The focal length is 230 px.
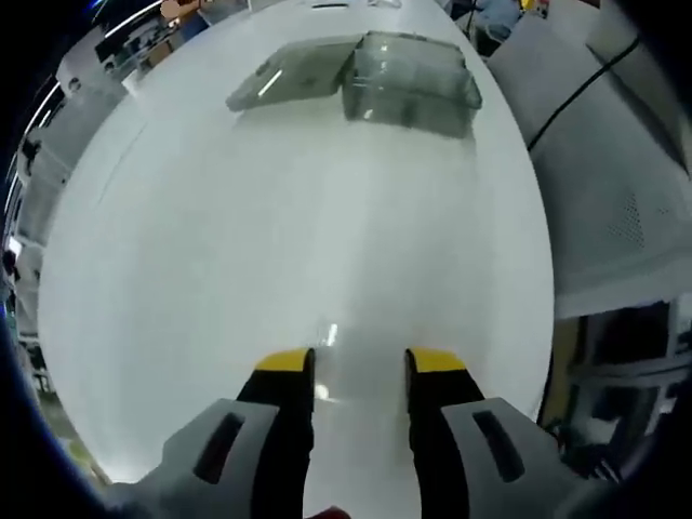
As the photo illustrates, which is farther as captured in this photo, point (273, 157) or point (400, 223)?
point (273, 157)

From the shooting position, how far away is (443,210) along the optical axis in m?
0.155

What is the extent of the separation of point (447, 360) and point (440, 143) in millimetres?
173

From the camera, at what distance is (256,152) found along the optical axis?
6.90 inches

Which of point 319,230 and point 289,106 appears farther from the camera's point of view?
point 289,106

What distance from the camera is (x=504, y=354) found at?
12.2cm

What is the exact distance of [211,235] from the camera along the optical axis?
15.1 centimetres

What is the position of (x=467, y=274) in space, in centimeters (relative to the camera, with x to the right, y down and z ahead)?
(7.4, 1.4, 14.0)

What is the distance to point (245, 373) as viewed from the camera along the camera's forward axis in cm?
12.1

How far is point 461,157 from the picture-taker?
0.171 meters

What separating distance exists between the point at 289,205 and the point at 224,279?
0.070 meters

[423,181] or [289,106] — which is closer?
[423,181]

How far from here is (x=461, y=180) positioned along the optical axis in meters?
0.164

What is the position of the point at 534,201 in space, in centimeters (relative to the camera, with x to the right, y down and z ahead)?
(16.2, -4.6, 15.9)

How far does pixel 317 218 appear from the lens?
0.153 m

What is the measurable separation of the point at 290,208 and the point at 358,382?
0.405 ft

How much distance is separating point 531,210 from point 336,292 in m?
0.177

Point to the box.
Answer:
[411,84]
